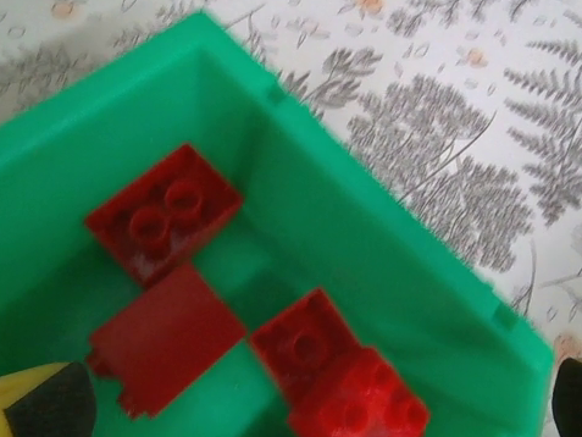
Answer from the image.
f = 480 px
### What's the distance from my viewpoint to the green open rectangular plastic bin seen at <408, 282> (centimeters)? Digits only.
14.0

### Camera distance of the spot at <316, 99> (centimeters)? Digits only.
22.9

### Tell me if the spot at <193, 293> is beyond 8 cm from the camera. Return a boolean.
true

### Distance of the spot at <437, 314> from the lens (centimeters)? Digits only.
14.0

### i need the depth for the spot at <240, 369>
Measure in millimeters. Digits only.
182

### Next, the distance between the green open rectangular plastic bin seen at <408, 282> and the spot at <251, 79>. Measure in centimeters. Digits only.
7.5

